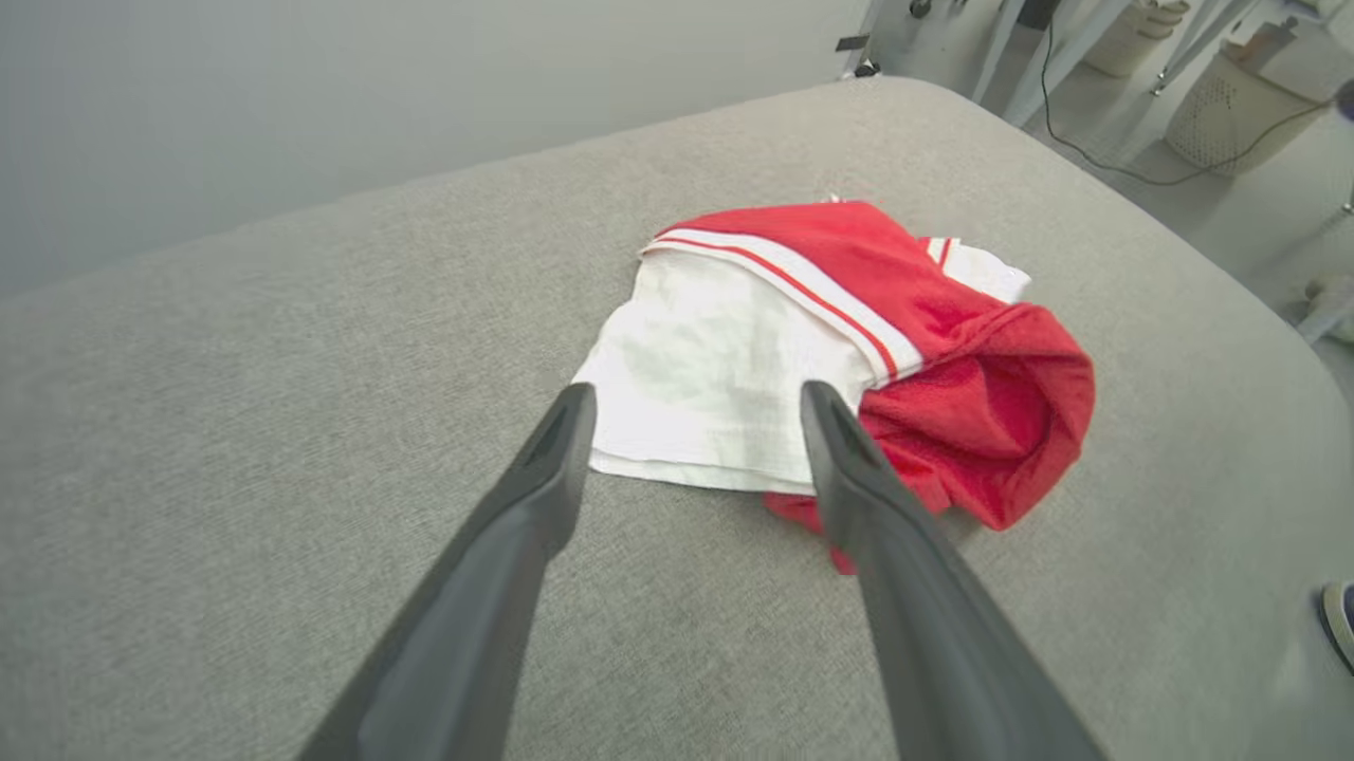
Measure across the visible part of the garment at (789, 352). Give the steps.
Actual size ~ 18.7 cm
Edge pixels: (621, 306), (1084, 433)
Size in pixels = sqrt((1084 - 621)**2 + (433 - 306)**2) = 480 px
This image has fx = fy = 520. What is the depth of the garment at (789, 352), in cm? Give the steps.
Distance from the camera = focal length * actual size / size in pixels = 520 * 18.7 / 480 = 20.3 cm
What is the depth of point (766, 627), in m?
0.18
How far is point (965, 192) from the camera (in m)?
0.39
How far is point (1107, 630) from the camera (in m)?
0.21
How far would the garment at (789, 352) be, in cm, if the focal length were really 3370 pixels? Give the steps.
Distance from the camera = focal length * actual size / size in pixels = 3370 * 18.7 / 480 = 131.3 cm
